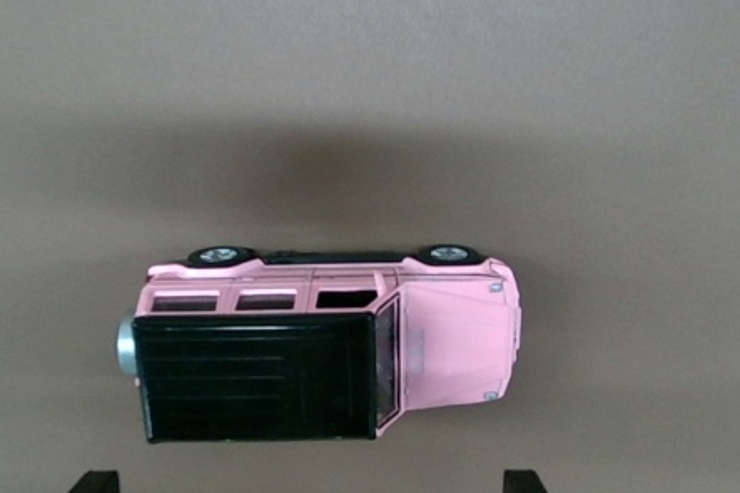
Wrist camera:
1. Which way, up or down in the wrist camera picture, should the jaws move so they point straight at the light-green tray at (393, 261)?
No light-green tray in view, so I can't say.
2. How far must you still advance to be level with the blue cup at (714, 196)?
I can't tell, because I don't see any blue cup.
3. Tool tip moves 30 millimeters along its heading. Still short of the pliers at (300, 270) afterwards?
I can't find the pliers in this picture.
